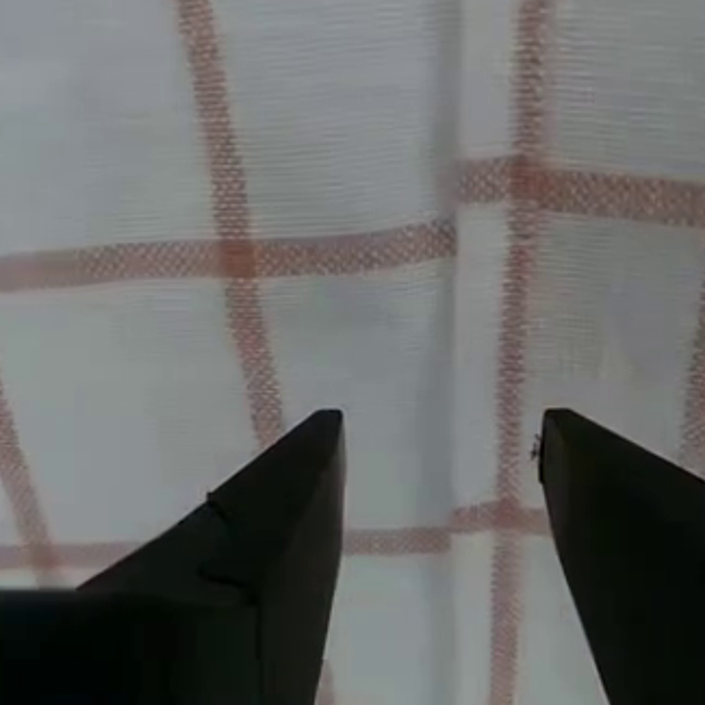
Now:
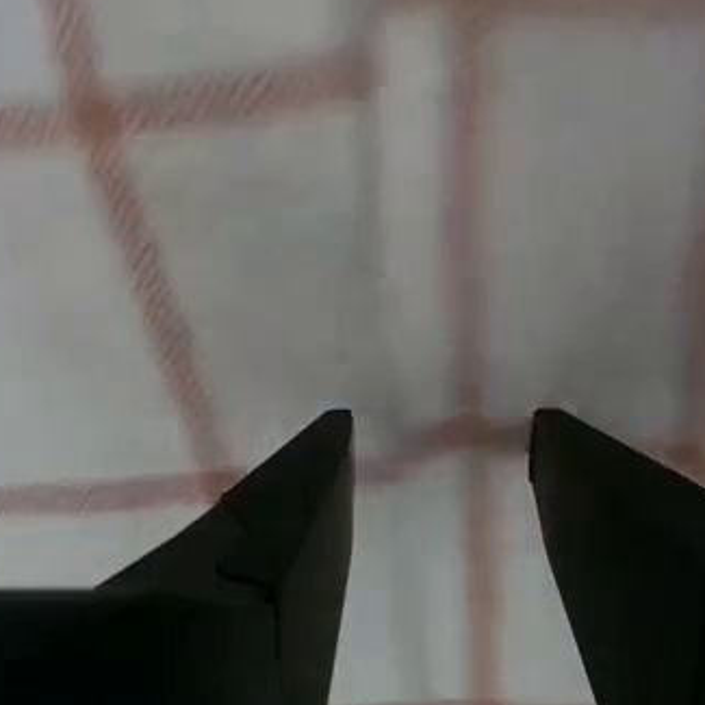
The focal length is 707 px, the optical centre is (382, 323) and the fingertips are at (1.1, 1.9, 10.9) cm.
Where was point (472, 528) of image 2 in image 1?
[503, 594]
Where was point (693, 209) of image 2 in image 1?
[687, 358]
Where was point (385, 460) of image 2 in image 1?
[438, 530]
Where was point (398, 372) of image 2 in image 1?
[453, 462]
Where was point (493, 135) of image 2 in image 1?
[541, 292]
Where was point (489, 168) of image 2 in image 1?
[536, 315]
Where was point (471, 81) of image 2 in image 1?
[528, 253]
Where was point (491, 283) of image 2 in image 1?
[532, 397]
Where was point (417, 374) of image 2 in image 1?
[468, 464]
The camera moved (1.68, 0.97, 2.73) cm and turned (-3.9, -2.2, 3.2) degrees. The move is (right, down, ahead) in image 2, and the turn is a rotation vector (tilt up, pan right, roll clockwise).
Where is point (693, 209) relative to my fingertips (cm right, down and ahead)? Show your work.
In image 1: (687, 358)
Lens distortion: small
With the camera's turn undone = (687, 358) rotated by (3.9, 2.2, -3.2) degrees = (720, 292)
Disparity in y = 292 − 209 = 83 px
Pixels from centre = 292 − 323 = -31 px
Depth = (focal length × move down − pixels from centre × move ahead) / disparity = (707 × 0.97 − (-31) × 2.73) / 83 = (685.79 − (-84.63)) / 83 = 770.42 / 83 = 9.3 cm
Right of the camera = (x − centre x) × depth / focal length = (693 − 382) × 9.3 / 707 = 4.1 cm
Down from the camera = (y − centre y) × depth / focal length = (209 − 323) × 9.3 / 707 = -1.5 cm
Offset = (right, down, depth) − fingertips = (4.1, -1.5, 9.3) − (1.1, 1.9, 10.9) = (3.0, -3.4, -1.6) cm
If I closed now, would that point be between the fingertips? no
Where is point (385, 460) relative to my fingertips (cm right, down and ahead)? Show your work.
In image 1: (438, 530)
Lens distortion: small
With the camera's turn undone = (438, 530) rotated by (3.9, 2.2, -3.2) degrees = (474, 475)
Disparity in x = 474 − 385 = 89 px
Pixels from centre = 474 − 382 = 92 px
Depth = (focal length × move right − pixels from centre × move ahead) / disparity = (707 × 1.68 − 92 × 2.73) / 89 = (1187.76 − 251.16) / 89 = 936.6 / 89 = 10.5 cm
Right of the camera = (x − centre x) × depth / focal length = (385 − 382) × 10.5 / 707 = 0.0 cm
Down from the camera = (y − centre y) × depth / focal length = (460 − 323) × 10.5 / 707 = 2.0 cm
Offset = (right, down, depth) − fingertips = (0.0, 2.0, 10.5) − (1.1, 1.9, 10.9) = (-1.1, 0.1, -0.4) cm
If I closed now, would that point be between the fingertips? yes
